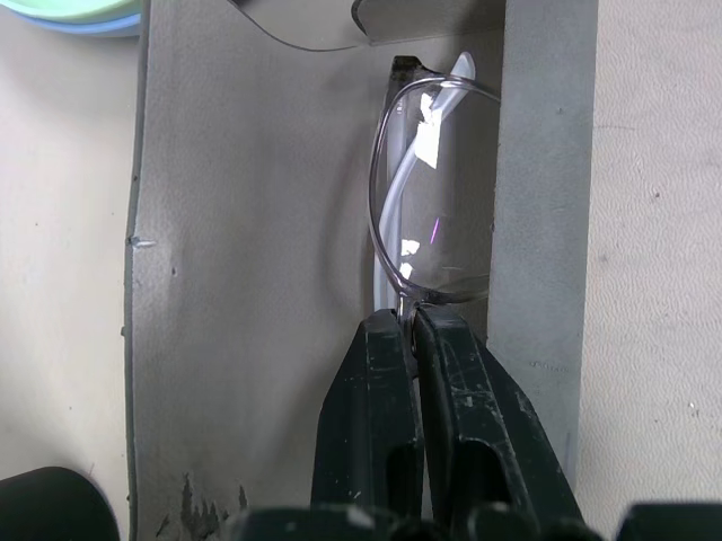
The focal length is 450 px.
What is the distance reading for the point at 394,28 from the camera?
134 mm

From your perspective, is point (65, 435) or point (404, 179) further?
point (65, 435)

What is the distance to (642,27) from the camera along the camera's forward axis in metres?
0.124

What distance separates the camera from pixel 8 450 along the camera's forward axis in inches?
7.18

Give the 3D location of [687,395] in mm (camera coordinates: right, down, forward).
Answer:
(89, 33, 118)

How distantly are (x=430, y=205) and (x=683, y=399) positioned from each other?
0.285ft

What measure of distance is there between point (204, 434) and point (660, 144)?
141 millimetres

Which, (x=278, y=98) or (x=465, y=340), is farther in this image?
(x=278, y=98)

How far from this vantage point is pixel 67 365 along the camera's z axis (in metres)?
0.177

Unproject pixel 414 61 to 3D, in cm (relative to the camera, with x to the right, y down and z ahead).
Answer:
(1.5, -6.0, 12.5)

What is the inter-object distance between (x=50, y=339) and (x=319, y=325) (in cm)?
12.5

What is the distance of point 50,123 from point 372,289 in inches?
6.23

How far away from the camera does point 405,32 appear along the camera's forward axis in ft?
0.441

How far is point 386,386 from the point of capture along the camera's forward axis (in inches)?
2.69

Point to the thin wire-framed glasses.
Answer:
[424,203]

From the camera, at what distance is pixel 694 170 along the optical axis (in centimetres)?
12.0

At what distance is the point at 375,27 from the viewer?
0.134 m
